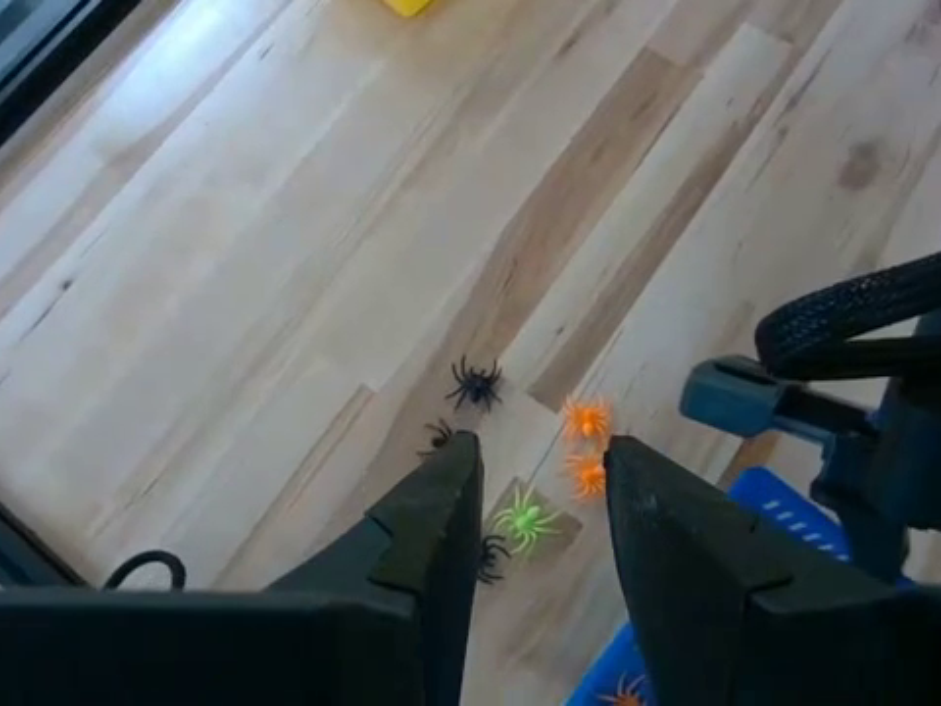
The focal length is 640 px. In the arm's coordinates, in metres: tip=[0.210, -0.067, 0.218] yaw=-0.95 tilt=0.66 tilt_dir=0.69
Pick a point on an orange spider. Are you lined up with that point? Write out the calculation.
Orange spider: at (587, 467)
Going straight down, the gripper lands at: (538, 529)
Gap right in the picture ≈ 0.026 m
Gap up in the picture ≈ 0.032 m
Picture right, in the arm's axes = (cos(yaw), sin(yaw)) = (cos(-0.95), sin(-0.95)) = (0.582, -0.813)
Picture up, in the arm's axes = (-sin(yaw), cos(yaw)) = (0.813, 0.582)
Move = gap right · picture right + gap up · picture up = 0.026 · (0.582, -0.813) + 0.032 · (0.813, 0.582) = (0.041, -0.003) m
Goal = tip + move = (0.210, -0.067) + (0.041, -0.003) = (0.251, -0.070) m
Distance to move = √(0.041² + (-0.003)²) = 0.041 m
Lined up (within 0.02 m)? 0.041 ≥ 0.02, so no
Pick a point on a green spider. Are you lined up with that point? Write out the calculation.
Green spider: at (520, 518)
Going straight down, the gripper lands at: (538, 529)
Gap right in the picture ≈ -0.010 m
Gap up in the picture ≈ 0.006 m
Picture right, in the arm's axes = (cos(yaw), sin(yaw)) = (cos(-0.95), sin(-0.95)) = (0.582, -0.813)
Picture up, in the arm's axes = (-sin(yaw), cos(yaw)) = (0.813, 0.582)
Move = gap right · picture right + gap up · picture up = -0.010 · (0.582, -0.813) + 0.006 · (0.813, 0.582) = (-0.001, 0.012) m
Goal = tip + move = (0.210, -0.067) + (-0.001, 0.012) = (0.209, -0.055) m
Distance to move = √((-0.001)² + 0.012²) = 0.012 m
Lined up (within 0.02 m)? 0.012 < 0.02, so yes
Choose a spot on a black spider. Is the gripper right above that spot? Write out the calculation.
Black spider: at (477, 379)
Going straight down, the gripper lands at: (538, 529)
Gap right in the picture ≈ -0.033 m
Gap up in the picture ≈ 0.081 m
Picture right, in the arm's axes = (cos(yaw), sin(yaw)) = (cos(-0.95), sin(-0.95)) = (0.582, -0.813)
Picture up, in the arm's axes = (-sin(yaw), cos(yaw)) = (0.813, 0.582)
Move = gap right · picture right + gap up · picture up = -0.033 · (0.582, -0.813) + 0.081 · (0.813, 0.582) = (0.047, 0.074) m
Goal = tip + move = (0.210, -0.067) + (0.047, 0.074) = (0.257, 0.007) m
Distance to move = √(0.047² + 0.074²) = 0.088 m
Lined up (within 0.02 m)? 0.088 ≥ 0.02, so no
